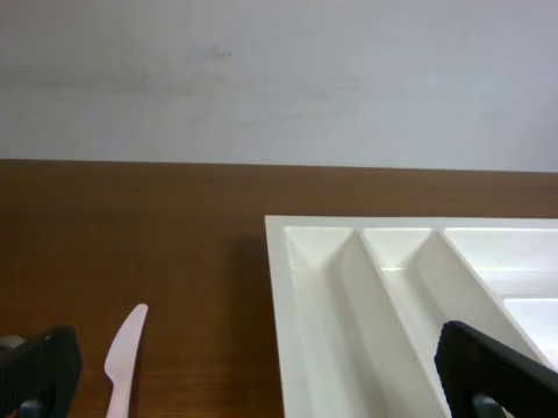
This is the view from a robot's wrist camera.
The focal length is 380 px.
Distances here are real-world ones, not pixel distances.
- What distance separates the spot at pixel column 234, row 83 from the spot at pixel column 243, row 218?
- 21.9 cm.
- Which has the larger depth value, the spot at pixel column 237, row 187 or the spot at pixel column 243, row 218?
- The spot at pixel column 237, row 187.
- What's the depth of the spot at pixel column 416, row 333 in this frame?
- 32.7 cm.
- Where along the depth axis is the spot at pixel column 70, row 79, counting from the camera?
- 53.0 cm.
- depth from camera for the spot at pixel column 234, row 83
- 55.6 cm.
- Depth-wise, the spot at pixel column 29, row 348 or the spot at pixel column 416, row 309: which comes first?
- The spot at pixel column 29, row 348.
